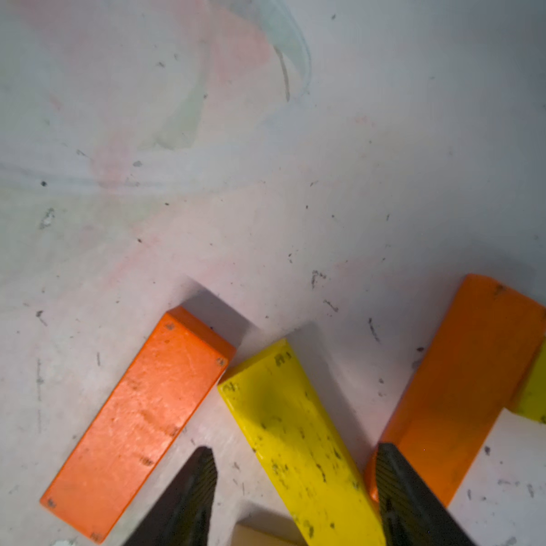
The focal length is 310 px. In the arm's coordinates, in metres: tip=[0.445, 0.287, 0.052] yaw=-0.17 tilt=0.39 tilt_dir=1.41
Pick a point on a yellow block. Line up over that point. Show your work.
Yellow block: pixel (294, 416)
Where the gripper would land: (288, 421)
Error right in the picture: about 0.003 m
Error up in the picture: about 0.001 m
Picture right, in the arm's axes = (cos(yaw), sin(yaw)) = (cos(-0.17), sin(-0.17)) = (0.986, -0.169)
Picture up, in the arm's axes = (-sin(yaw), cos(yaw)) = (0.169, 0.986)
Move = error right * picture right + error up * picture up = 0.003 * (0.986, -0.169) + 0.001 * (0.169, 0.986) = (0.003, 0.000) m
Goal = tip + move = (0.445, 0.287) + (0.003, 0.000) = (0.448, 0.287) m
Length of the move = sqrt(0.003^2 + 0.000^2) = 0.003 m
Lined up to begin with (within 0.02 m)? 0.003 < 0.02, so yes
